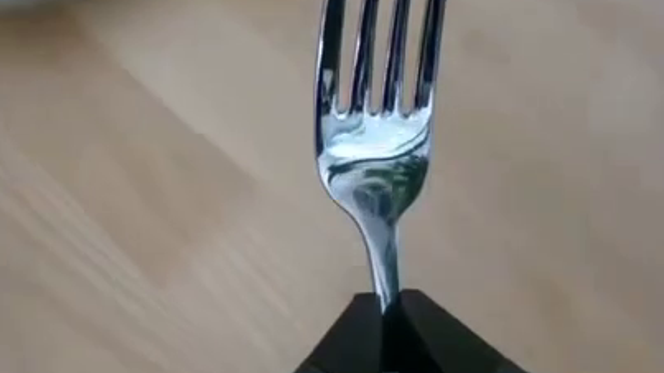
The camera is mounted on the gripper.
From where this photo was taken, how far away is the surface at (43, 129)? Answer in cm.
19.1 centimetres.
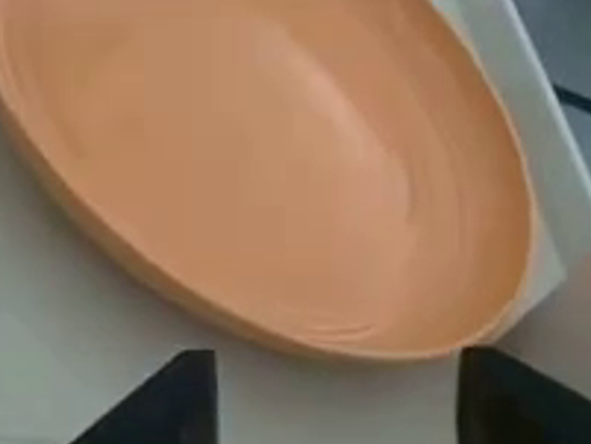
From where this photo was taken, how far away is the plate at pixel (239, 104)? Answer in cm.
35.7 centimetres.
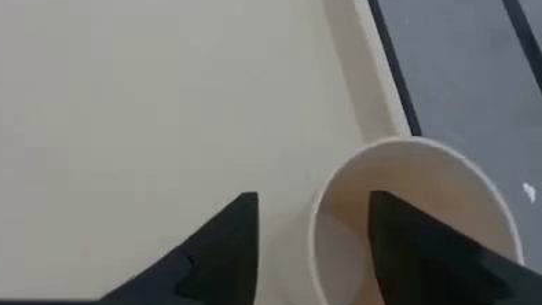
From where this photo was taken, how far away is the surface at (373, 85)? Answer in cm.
24.8 centimetres.
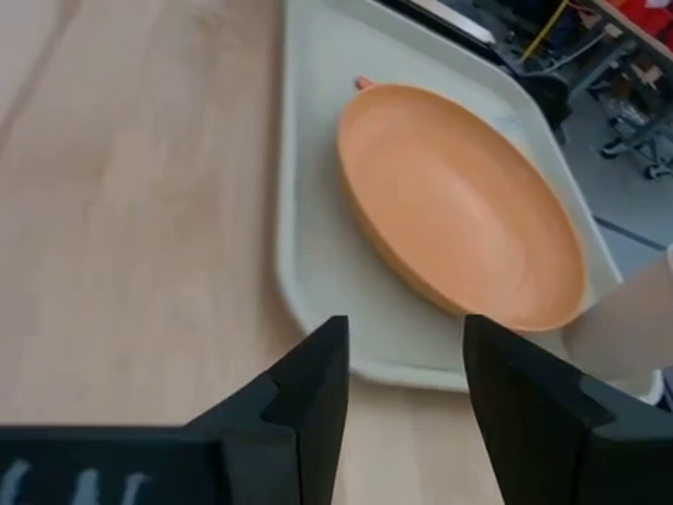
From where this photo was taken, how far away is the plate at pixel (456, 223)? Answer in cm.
36.5 centimetres.
